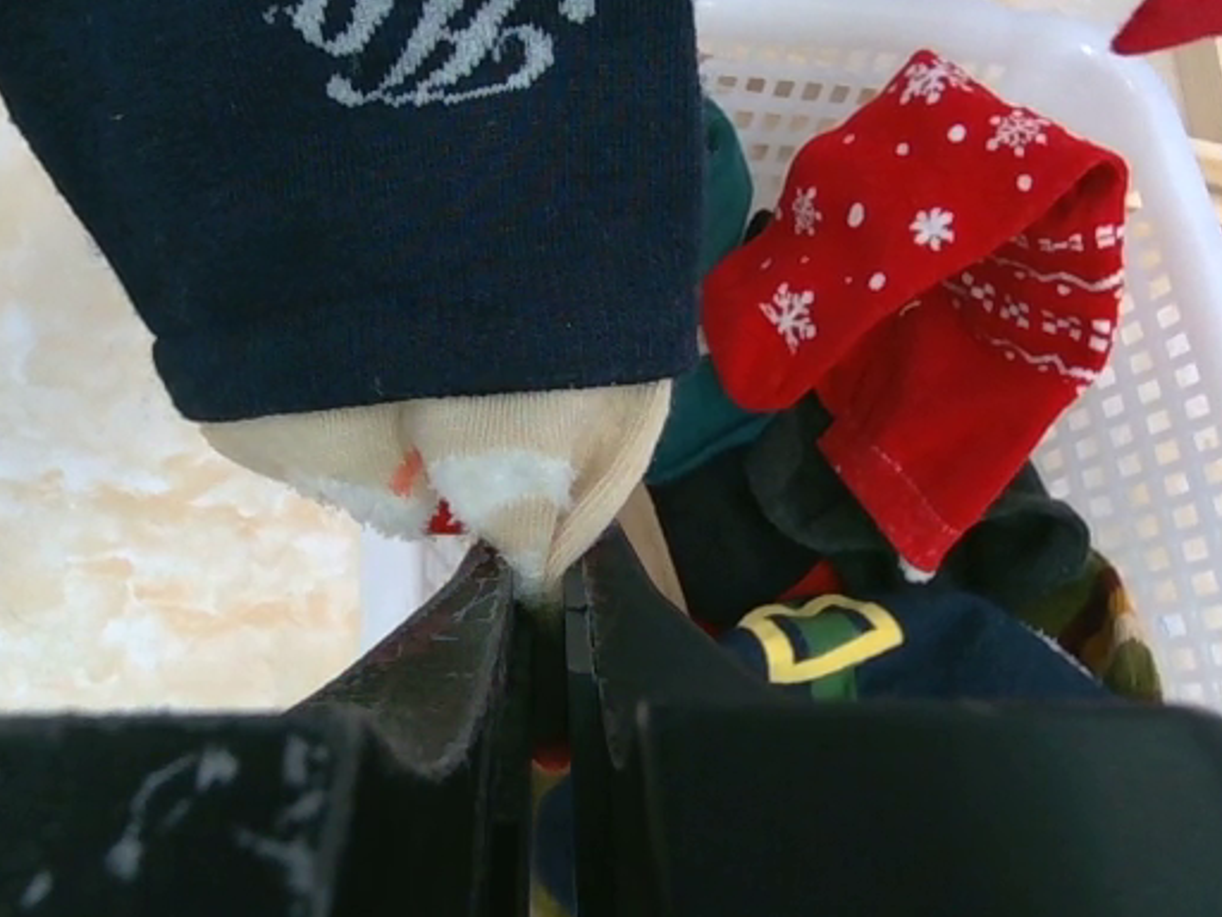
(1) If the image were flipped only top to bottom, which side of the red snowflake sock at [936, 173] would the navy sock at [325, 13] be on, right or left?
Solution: left
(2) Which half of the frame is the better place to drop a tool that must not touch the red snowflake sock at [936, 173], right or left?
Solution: left
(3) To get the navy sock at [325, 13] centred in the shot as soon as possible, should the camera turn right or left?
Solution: left
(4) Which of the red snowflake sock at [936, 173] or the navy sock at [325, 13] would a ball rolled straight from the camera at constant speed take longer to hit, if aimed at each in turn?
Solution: the red snowflake sock
